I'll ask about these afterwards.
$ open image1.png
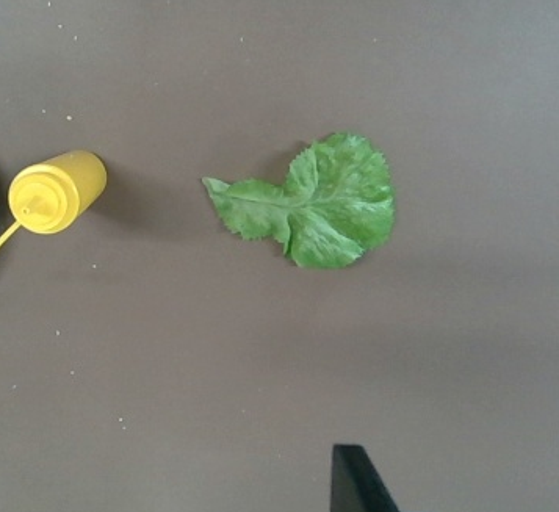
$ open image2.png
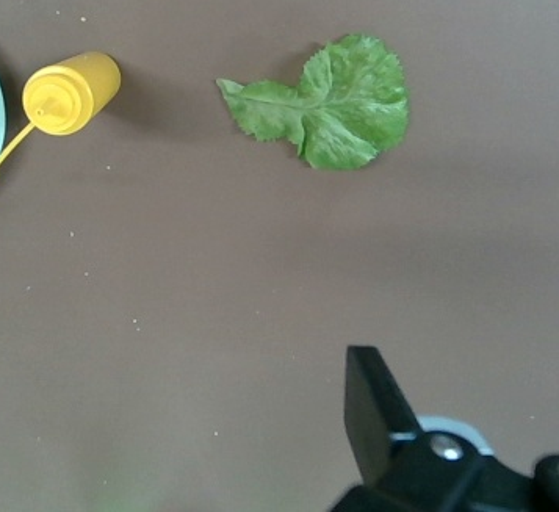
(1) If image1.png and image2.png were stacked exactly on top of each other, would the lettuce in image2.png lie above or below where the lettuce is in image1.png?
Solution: Above
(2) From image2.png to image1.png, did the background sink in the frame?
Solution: Yes
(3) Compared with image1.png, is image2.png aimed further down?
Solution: Yes
